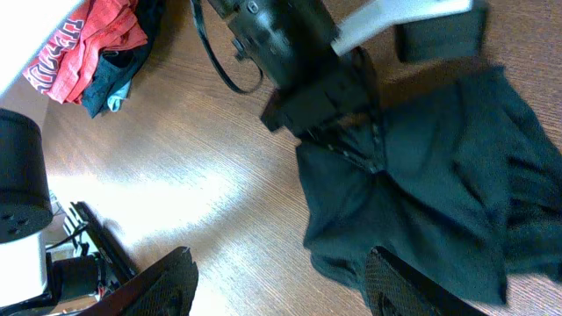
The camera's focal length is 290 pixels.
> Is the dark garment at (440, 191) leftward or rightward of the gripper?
right
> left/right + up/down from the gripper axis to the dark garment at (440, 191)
right: 0.117 m; down: 0.037 m
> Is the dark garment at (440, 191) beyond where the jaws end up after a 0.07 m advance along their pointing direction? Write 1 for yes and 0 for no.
1
